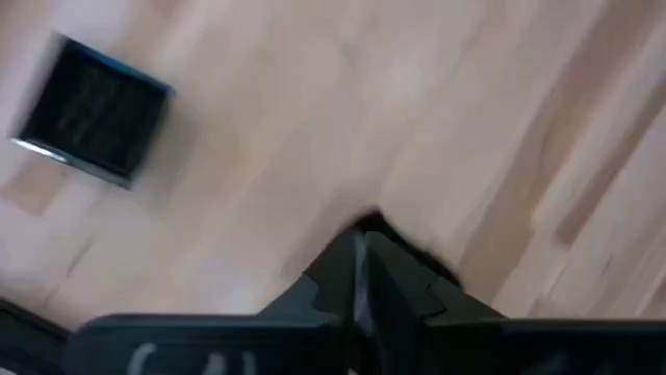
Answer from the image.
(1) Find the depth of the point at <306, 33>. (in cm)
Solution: 21.5
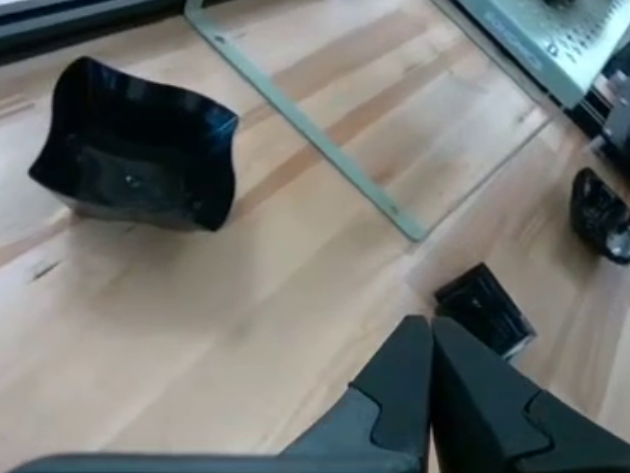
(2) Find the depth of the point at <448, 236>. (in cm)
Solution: 40.1
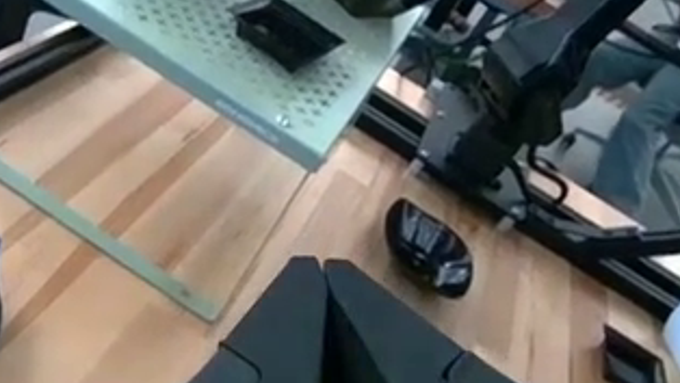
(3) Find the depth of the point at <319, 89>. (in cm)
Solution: 42.9
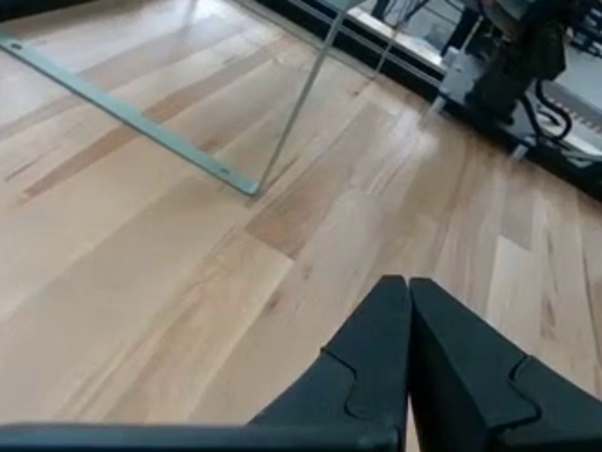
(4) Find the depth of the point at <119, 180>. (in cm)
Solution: 37.0
